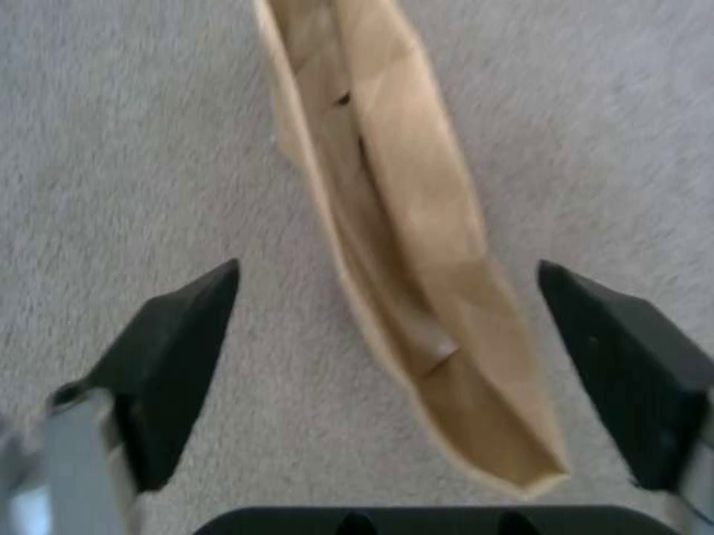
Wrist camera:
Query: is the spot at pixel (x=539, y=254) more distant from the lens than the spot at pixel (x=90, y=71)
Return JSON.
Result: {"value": false}
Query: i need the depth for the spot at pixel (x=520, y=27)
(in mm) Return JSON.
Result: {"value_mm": 259}
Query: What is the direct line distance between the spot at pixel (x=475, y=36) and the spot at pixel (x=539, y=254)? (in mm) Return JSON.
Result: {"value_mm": 126}
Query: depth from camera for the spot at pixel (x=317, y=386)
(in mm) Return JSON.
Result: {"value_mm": 226}
